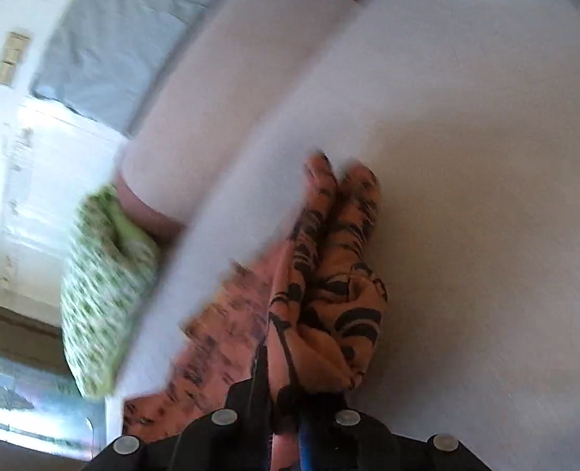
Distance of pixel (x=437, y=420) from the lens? 0.174 metres from the camera.
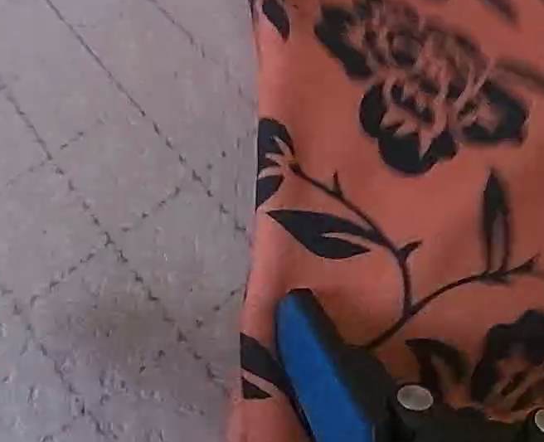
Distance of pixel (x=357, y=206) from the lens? 0.143 metres from the camera.
